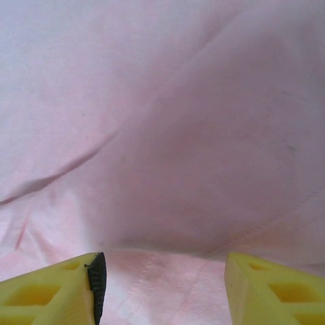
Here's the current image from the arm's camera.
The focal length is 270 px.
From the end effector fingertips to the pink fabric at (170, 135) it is 6.1 cm.
